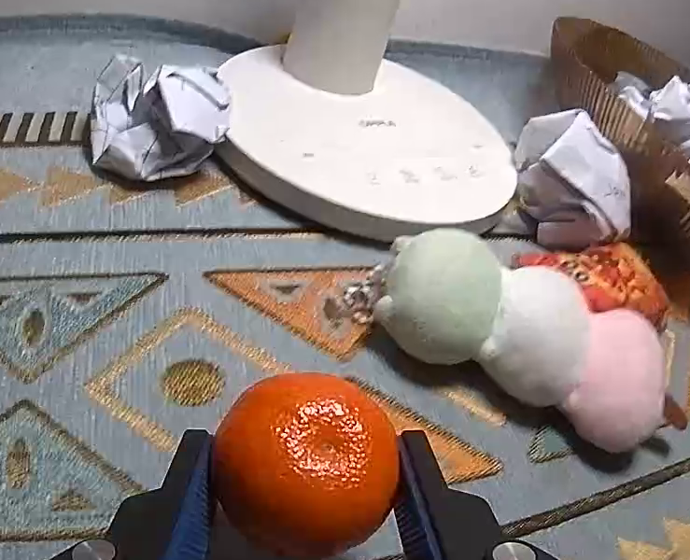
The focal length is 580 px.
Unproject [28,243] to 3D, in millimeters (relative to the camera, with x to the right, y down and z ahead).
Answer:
(-112, -14, 182)

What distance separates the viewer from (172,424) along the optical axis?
0.502ft

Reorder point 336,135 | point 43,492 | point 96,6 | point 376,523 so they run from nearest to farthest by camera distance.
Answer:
point 376,523 < point 43,492 < point 336,135 < point 96,6

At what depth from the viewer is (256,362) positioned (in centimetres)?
17.7

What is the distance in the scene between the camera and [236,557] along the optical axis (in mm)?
132

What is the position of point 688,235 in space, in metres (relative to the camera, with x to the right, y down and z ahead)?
(0.177, -0.024, 0.257)

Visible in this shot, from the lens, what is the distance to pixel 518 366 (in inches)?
7.17

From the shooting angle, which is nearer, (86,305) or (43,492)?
(43,492)

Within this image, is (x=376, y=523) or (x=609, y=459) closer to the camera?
(x=376, y=523)

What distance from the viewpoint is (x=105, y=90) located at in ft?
0.72

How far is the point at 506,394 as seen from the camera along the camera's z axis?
198 millimetres

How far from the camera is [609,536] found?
0.17 metres

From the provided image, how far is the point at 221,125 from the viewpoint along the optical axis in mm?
217

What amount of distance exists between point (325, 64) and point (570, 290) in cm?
16.2

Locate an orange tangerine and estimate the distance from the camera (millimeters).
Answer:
(306, 464), 99 millimeters

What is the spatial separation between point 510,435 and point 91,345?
140 millimetres

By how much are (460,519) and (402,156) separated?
0.19 meters

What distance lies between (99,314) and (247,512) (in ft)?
0.33
